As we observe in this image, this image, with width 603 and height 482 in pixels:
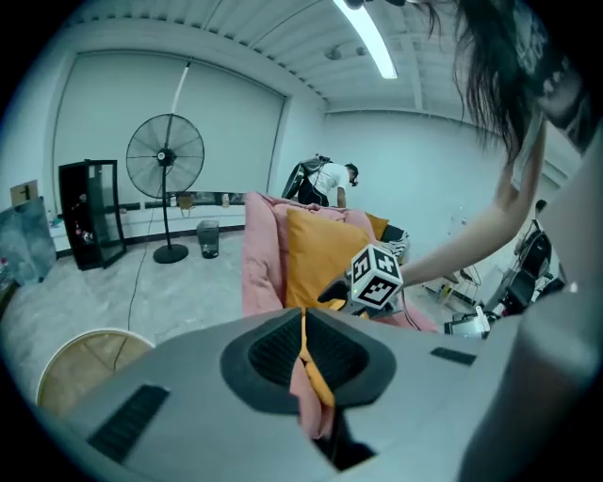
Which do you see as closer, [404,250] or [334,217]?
[334,217]

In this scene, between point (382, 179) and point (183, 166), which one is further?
point (382, 179)

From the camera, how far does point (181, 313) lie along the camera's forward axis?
76.6cm

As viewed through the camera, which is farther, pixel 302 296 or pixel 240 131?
pixel 240 131

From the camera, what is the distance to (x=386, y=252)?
24.4 centimetres

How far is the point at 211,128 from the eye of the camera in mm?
1506

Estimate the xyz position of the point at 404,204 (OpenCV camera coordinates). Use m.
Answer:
(1.701, -0.567, 2.009)

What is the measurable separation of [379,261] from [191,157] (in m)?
1.67

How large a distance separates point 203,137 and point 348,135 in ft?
8.41

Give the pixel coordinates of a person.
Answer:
[330, 179]

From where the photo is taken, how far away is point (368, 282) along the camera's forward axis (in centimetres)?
20.5

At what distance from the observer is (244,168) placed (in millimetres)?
2160

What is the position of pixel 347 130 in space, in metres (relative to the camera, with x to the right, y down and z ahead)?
(0.917, -2.198, 2.375)

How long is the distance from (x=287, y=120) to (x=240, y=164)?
45.51 inches

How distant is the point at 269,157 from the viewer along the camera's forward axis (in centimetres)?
239.2

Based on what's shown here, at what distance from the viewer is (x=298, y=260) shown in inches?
18.30

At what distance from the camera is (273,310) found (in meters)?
0.36

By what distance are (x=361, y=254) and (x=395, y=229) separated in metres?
2.37
